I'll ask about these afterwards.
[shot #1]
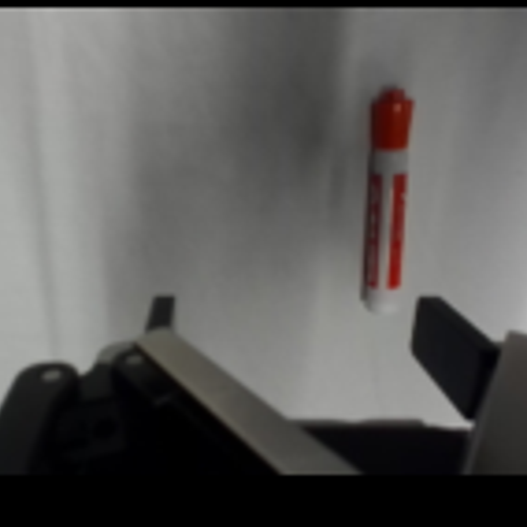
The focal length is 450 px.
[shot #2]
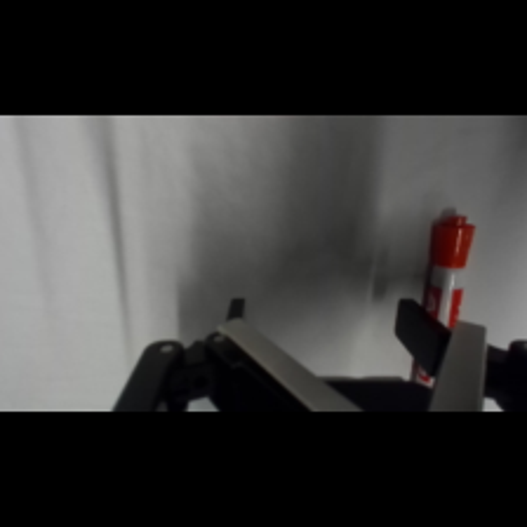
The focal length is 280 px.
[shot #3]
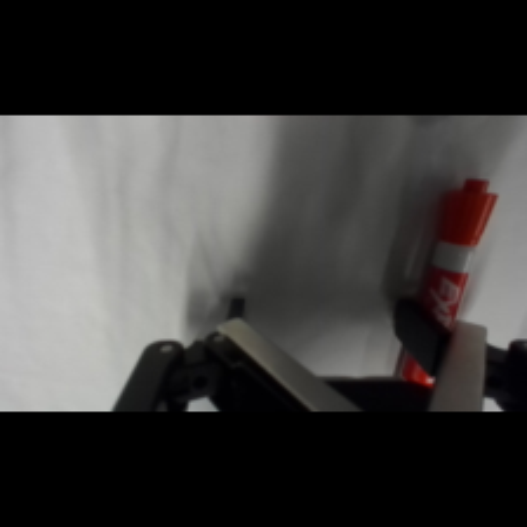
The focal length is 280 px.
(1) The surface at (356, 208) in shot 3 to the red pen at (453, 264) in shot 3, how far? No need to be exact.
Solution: around 2 inches
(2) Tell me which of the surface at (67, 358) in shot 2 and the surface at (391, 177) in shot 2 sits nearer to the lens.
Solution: the surface at (391, 177) in shot 2
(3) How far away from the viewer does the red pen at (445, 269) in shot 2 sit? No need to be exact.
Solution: around 7 inches
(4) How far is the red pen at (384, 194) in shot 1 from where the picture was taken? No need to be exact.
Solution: around 10 inches
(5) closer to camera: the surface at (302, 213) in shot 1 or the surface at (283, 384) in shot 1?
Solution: the surface at (302, 213) in shot 1
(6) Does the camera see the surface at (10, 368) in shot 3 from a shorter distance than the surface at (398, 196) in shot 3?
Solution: no
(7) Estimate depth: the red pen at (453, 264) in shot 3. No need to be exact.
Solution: around 5 inches
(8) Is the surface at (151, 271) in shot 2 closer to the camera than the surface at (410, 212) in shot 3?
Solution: no
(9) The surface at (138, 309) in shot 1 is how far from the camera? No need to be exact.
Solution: around 11 inches
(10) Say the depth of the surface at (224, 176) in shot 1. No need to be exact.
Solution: around 10 inches
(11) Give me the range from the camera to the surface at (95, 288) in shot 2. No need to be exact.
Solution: around 7 inches
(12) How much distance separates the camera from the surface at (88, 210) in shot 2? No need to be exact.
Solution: around 7 inches
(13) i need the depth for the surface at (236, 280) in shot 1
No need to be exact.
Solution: around 11 inches
